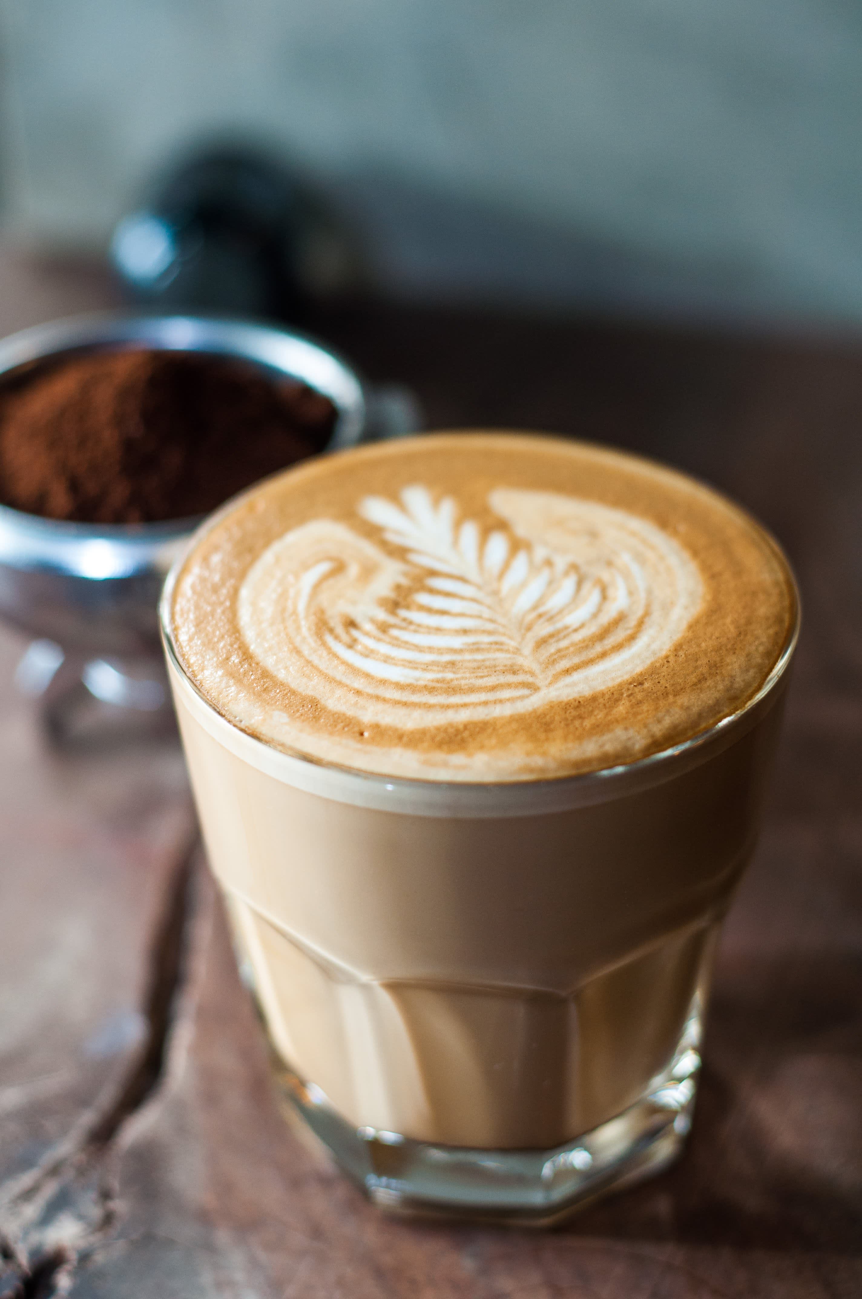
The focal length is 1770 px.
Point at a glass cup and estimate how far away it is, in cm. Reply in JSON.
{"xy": [483, 952], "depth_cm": 23.8}
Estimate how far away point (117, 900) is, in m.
0.325
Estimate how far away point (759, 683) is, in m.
0.233
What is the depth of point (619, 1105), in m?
0.278
